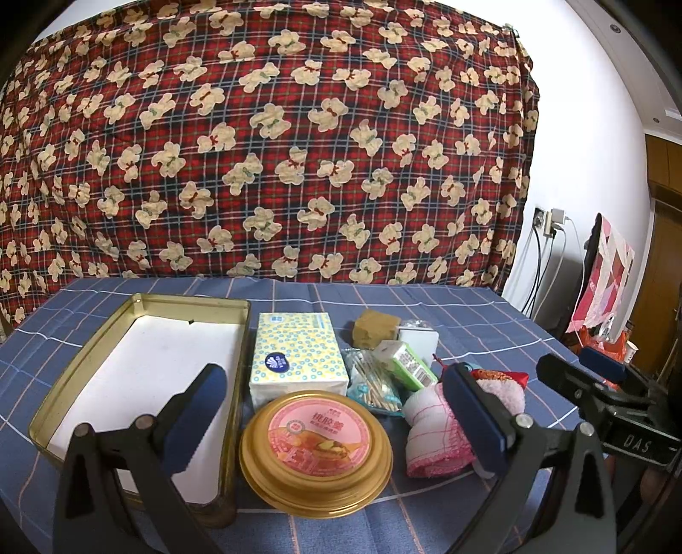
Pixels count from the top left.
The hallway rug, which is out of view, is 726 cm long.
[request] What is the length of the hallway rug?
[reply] The hallway rug is 726 cm long.
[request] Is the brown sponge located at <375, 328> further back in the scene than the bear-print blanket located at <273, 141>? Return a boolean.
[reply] False
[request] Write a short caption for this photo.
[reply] A robot gripper reaches toward a tray and a cluster of household items on a cloth-covered table.
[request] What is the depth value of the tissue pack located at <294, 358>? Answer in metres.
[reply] That's 0.248 m.
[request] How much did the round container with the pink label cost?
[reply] Can't tell from the photo.
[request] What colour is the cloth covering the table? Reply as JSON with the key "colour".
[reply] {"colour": "blue"}
